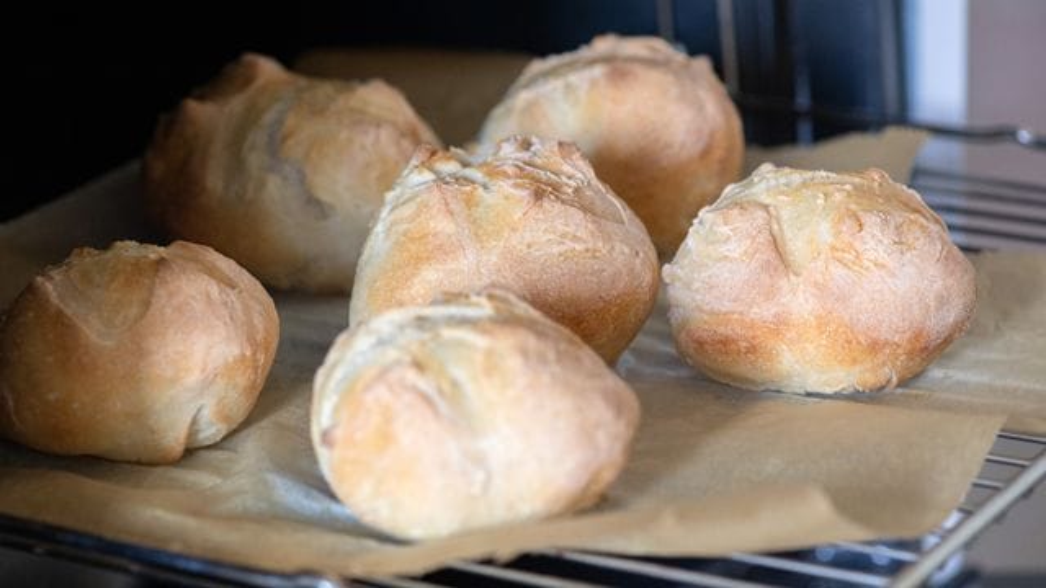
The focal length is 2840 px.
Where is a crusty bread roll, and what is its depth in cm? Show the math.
Pixel: (466, 418)
Edges: (312, 418), (636, 415)
Apparent size = √((636 − 312)² + (418 − 415)²) = 324 px
True size ≈ 9.3 cm
Depth = focal length × true size ÷ apparent size = 2840 × 9.3 ÷ 324 = 81.5 cm
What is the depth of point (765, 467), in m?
0.876
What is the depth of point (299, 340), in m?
1.010
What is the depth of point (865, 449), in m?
0.884
